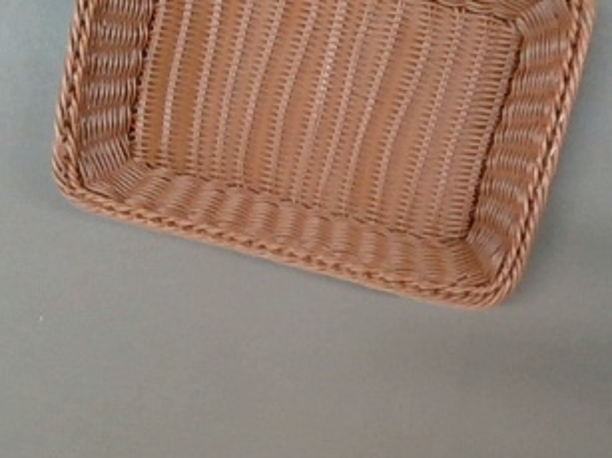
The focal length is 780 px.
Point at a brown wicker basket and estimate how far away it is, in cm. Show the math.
Pixel: (313, 80)
Edge pixels: (74, 17), (559, 149)
Span in pixels = sqrt((559 - 74)^2 + (149 - 17)^2) = 503 px
Actual span ≈ 34.2 cm
Depth = focal length * actual span / span in pixels = 780 * 34.2 / 503 = 53.0 cm
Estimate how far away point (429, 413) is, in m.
0.635
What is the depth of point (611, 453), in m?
0.638
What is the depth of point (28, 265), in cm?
61.9
